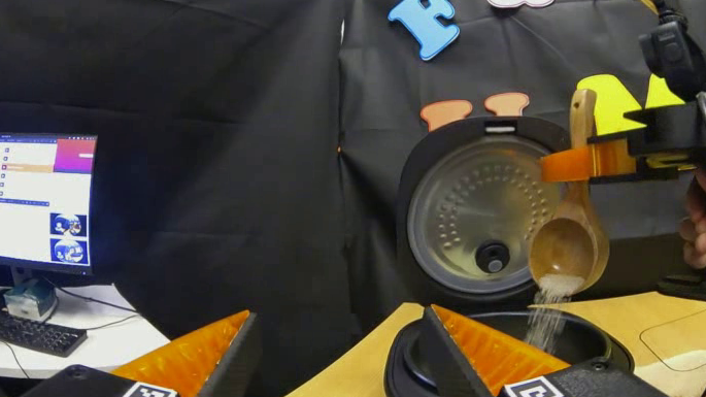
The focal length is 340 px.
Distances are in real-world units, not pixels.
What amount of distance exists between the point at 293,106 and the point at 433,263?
799 millimetres

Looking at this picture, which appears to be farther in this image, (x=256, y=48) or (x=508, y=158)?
(x=256, y=48)

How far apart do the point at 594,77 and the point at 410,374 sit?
2.812 feet

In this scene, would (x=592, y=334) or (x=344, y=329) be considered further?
(x=344, y=329)

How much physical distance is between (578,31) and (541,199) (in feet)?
2.392

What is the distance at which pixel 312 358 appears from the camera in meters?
0.983

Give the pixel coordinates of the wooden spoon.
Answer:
(569, 239)

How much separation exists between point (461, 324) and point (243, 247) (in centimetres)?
84.1

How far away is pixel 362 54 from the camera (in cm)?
109.2

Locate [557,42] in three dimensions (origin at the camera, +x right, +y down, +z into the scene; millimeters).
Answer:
(575, -475, 679)

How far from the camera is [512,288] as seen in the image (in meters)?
0.352

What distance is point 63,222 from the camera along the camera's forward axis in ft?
1.280

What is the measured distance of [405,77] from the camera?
40.29 inches

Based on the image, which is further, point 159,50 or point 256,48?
point 256,48

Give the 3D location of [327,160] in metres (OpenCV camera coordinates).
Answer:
(-0.085, -0.143, 1.074)

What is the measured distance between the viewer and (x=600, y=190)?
632 millimetres

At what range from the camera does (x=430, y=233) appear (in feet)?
1.182

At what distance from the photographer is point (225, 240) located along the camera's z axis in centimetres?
85.4
